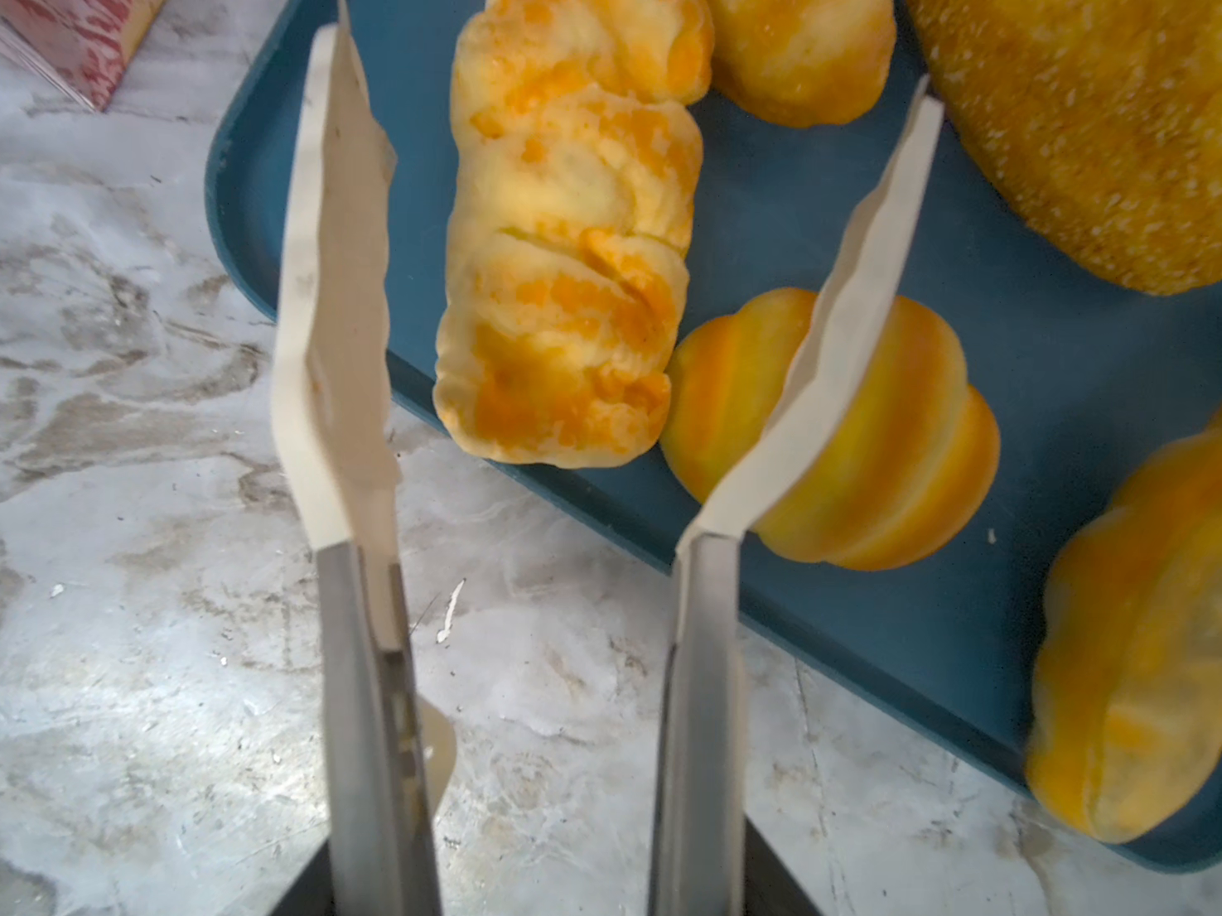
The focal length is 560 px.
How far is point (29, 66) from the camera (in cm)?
15.0
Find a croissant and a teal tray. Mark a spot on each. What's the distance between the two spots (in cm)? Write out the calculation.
Croissant: at (575, 77), depth ≈ 12.0 cm
Teal tray: at (1105, 370), depth ≈ 18.3 cm
Offset in the image plane ≈ 18.4 cm
Depth offset = 18.3 − 12.0 = 6.3 cm
Distance = √(offset in the image plane² + depth offset²) = √(18.4² + 6.3²) = 19.4 cm
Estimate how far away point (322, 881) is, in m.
0.069
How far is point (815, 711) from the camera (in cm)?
18.4
